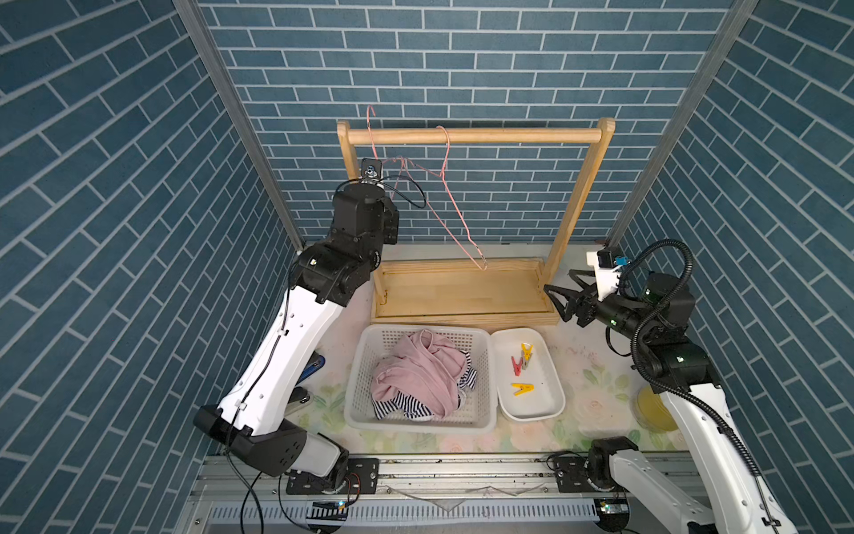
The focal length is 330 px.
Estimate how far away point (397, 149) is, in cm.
98.4
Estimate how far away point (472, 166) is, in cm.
102.2
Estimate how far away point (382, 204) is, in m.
0.458
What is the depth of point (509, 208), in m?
1.151
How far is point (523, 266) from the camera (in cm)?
113.1
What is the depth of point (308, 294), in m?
0.421
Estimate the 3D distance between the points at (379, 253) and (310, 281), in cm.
10.9
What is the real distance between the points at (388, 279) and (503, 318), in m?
0.409
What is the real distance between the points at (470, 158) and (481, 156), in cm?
3.4
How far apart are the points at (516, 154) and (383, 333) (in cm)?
65.8
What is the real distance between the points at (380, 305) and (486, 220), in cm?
48.8
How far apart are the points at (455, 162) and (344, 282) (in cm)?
70.6
